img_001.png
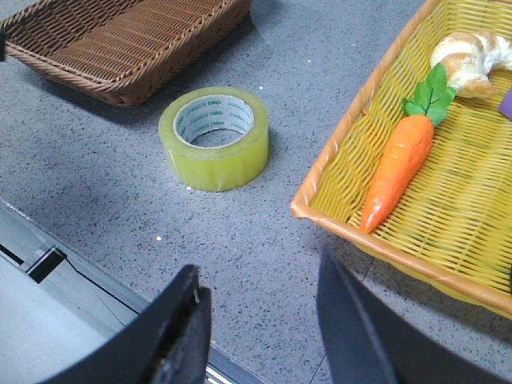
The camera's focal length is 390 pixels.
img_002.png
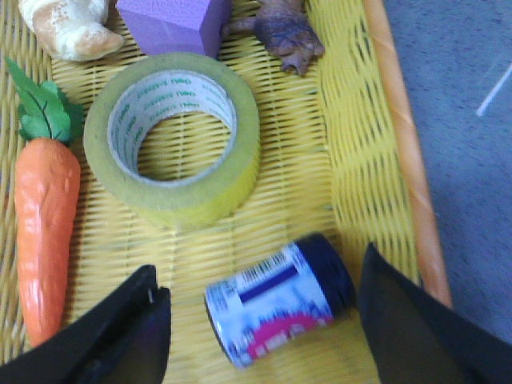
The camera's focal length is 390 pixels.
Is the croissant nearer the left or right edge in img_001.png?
right
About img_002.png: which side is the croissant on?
left
